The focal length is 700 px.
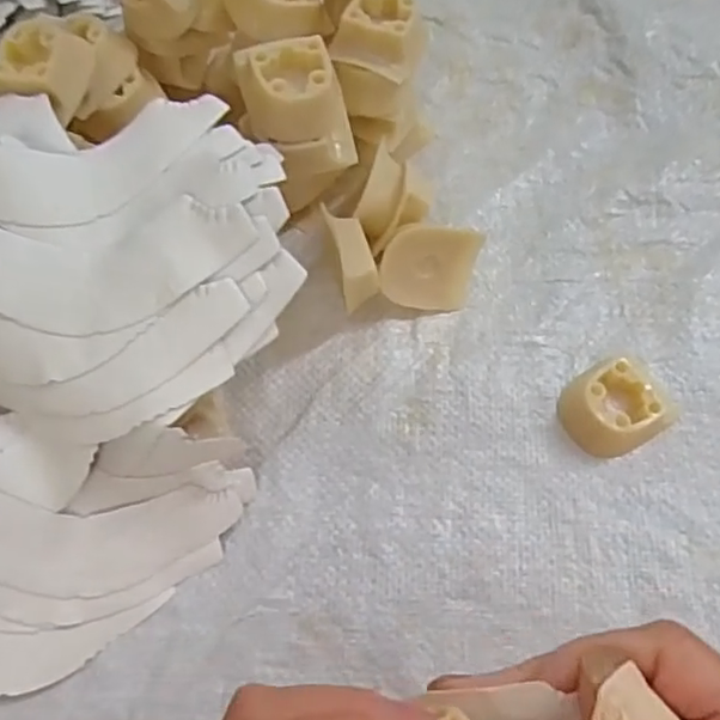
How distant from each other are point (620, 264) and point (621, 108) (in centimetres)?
10.1

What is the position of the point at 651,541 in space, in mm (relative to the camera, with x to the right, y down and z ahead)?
(119, 74, 286)

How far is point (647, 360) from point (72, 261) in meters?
0.246

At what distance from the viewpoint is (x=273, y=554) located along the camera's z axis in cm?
28.2

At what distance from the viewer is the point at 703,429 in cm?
30.7

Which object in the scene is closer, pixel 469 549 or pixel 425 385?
pixel 469 549

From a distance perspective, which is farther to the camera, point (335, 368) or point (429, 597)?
point (335, 368)

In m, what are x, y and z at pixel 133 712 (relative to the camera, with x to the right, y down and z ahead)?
(-0.084, 0.131, 0.260)

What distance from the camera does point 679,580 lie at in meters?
0.279

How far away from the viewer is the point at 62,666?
0.262 metres

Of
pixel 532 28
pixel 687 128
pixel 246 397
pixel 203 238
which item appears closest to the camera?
pixel 203 238

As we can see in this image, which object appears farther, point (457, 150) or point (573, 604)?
point (457, 150)

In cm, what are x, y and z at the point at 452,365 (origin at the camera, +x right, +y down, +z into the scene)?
(4.2, 0.2, 31.9)

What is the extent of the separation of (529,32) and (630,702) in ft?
1.187

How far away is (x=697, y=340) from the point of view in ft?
1.054

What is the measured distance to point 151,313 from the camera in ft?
0.806

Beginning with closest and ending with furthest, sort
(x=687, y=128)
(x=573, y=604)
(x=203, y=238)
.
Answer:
(x=203, y=238), (x=573, y=604), (x=687, y=128)

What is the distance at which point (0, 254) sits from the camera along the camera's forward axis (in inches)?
9.81

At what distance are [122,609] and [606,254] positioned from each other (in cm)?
26.9

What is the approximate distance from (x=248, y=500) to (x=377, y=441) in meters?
0.060

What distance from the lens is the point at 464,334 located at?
326mm

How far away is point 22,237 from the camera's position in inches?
9.87

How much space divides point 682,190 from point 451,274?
0.134 metres
